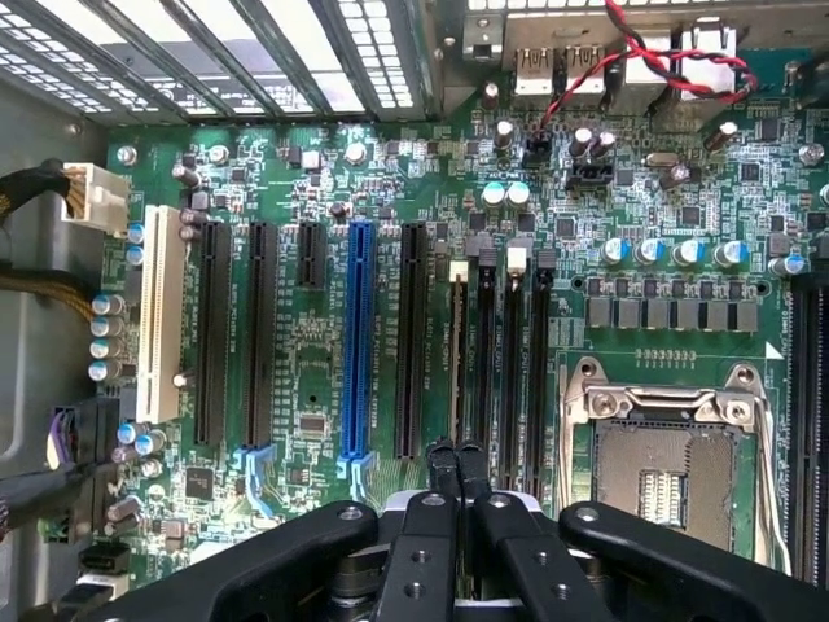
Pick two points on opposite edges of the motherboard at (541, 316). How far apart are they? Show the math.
Actual size ≈ 27.1 cm
Edges: (94, 327), (802, 310)
Apparent size = √((802 - 94)² + (327 - 310)²) = 708 px
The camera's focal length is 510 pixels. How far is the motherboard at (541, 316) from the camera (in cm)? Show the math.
Distance = focal length × actual size / apparent size = 510 × 27.1 / 708 = 19.5 cm
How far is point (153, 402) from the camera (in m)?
0.197
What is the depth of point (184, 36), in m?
0.150
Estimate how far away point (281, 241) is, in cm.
20.8
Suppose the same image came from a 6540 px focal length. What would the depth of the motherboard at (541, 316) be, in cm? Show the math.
Distance = focal length × actual size / apparent size = 6540 × 27.1 / 708 = 250.3 cm
